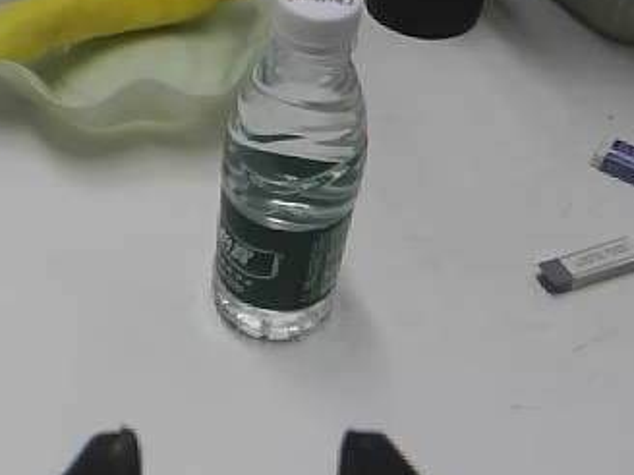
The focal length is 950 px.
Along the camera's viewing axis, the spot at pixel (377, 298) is 47 cm out.
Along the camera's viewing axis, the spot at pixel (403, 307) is 47 cm out.
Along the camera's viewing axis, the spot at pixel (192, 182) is 51 cm out.
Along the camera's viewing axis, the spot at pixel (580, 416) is 44 cm out.
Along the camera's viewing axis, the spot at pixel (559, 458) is 42 cm out.
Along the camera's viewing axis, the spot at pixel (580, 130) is 58 cm out.
